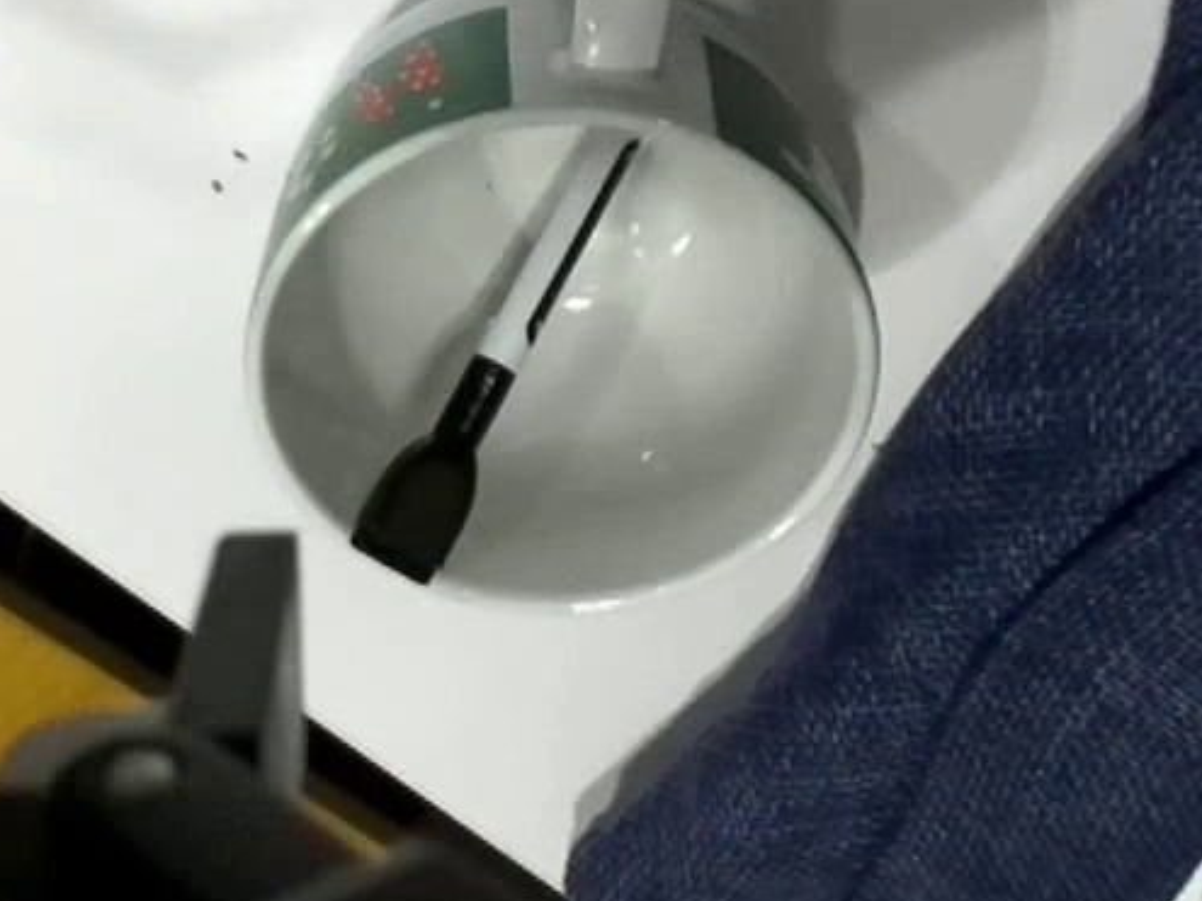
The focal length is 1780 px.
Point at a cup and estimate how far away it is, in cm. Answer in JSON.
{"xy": [678, 433], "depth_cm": 38.3}
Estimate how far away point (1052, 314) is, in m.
0.412
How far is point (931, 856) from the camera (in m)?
0.451
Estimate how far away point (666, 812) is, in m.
0.479
